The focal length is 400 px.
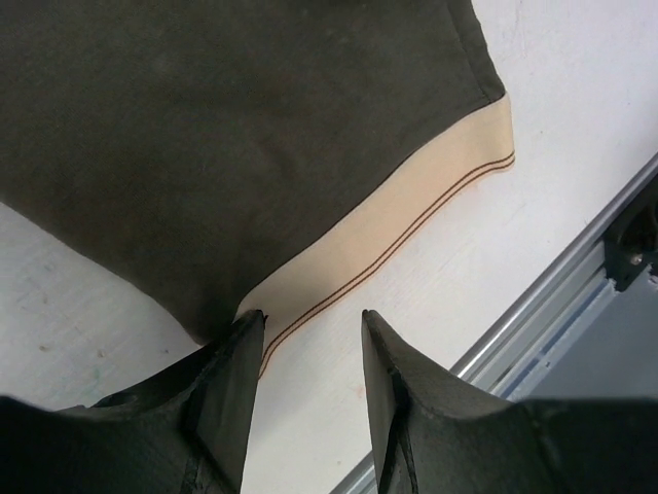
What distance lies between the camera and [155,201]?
0.123 meters

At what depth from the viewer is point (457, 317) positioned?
233mm

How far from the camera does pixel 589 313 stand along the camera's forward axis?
12.45 inches

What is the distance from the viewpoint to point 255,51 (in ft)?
0.403

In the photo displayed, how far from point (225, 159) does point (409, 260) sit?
10.2 cm

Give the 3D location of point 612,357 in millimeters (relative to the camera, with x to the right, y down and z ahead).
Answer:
(265, 103, 380)

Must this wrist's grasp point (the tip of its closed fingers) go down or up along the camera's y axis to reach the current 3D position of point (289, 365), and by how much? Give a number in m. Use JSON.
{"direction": "down", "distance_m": 0.027}

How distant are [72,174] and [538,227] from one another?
240mm

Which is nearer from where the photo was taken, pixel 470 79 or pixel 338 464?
pixel 470 79

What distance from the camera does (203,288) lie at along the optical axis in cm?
13.9

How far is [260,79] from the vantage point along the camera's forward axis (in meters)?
0.127

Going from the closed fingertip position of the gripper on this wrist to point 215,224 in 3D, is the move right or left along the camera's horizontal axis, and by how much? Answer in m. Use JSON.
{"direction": "left", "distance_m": 0.032}

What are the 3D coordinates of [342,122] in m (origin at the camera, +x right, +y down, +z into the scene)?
(0.003, -0.047, 0.147)

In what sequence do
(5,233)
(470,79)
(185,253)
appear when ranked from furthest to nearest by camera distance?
1. (470,79)
2. (185,253)
3. (5,233)

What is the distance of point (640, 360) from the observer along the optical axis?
0.430 m

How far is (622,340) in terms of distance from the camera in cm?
37.8

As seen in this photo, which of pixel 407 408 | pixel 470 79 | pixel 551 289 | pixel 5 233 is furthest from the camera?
pixel 551 289

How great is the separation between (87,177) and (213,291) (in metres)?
0.053

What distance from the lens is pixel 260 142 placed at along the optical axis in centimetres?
13.5

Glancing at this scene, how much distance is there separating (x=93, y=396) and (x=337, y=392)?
108 millimetres

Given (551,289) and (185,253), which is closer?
(185,253)

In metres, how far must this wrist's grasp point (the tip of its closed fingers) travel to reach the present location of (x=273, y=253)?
0.028

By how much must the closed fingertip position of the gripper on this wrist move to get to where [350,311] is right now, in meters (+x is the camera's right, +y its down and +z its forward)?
(0.015, 0.004, 0.037)

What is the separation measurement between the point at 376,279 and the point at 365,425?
0.300 feet

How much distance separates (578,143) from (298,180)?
187mm

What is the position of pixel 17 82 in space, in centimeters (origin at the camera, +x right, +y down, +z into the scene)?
(-7.7, -4.1, 9.6)

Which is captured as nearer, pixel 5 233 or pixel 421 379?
pixel 421 379
